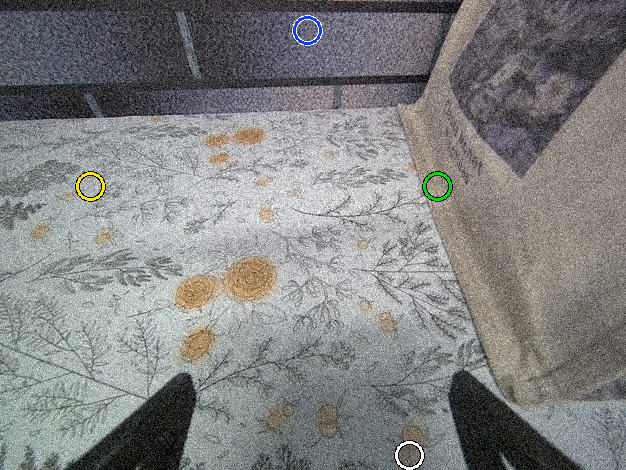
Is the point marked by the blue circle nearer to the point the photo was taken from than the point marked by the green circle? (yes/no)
No.
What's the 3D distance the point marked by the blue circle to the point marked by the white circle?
Around 0.446 m, point to point.
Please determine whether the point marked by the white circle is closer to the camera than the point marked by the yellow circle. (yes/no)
Yes.
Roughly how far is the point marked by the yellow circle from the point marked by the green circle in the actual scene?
roughly 0.356 m
